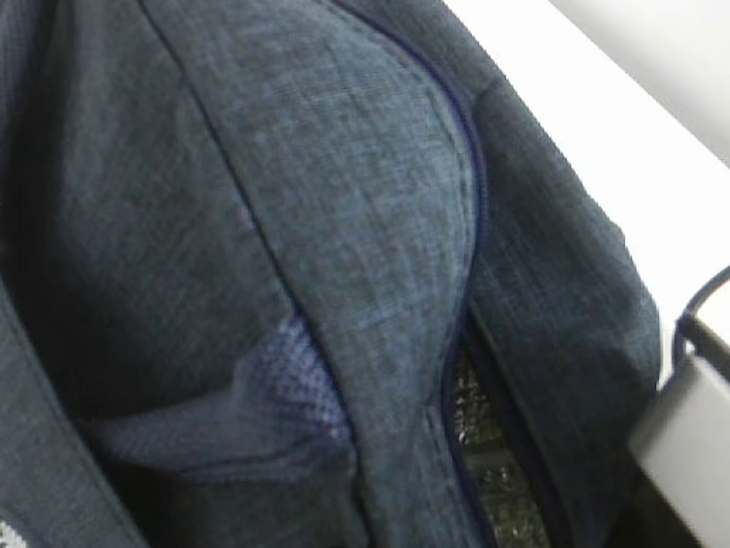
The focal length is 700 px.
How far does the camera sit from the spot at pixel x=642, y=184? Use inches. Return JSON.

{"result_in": 23.0}

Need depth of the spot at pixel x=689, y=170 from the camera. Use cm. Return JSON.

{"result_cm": 62.6}

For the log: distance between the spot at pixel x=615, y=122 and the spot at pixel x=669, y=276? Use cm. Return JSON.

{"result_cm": 16.2}

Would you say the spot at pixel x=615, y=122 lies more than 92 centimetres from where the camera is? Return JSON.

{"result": false}

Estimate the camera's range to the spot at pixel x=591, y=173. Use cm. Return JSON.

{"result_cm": 56.6}

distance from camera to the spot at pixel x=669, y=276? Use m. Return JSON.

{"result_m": 0.535}

